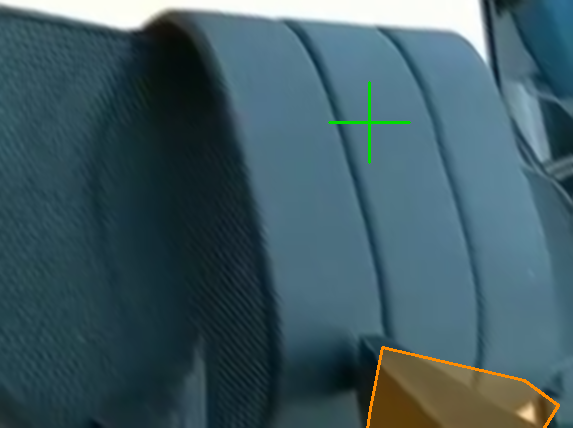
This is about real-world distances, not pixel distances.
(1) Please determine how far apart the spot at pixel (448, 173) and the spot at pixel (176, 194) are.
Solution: Best guess: 5.4 cm.
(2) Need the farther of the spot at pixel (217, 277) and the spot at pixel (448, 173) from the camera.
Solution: My answer is the spot at pixel (448, 173).
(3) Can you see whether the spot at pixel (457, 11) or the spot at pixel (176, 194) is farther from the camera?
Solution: The spot at pixel (457, 11) lies farther out.
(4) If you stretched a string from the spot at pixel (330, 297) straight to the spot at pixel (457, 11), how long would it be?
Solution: That's roughly 27.7 cm.
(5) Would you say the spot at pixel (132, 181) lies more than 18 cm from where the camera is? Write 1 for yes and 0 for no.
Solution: 0
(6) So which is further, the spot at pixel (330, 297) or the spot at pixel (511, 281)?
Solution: The spot at pixel (511, 281) is more distant.
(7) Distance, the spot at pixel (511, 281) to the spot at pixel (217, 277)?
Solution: About 6.1 cm.
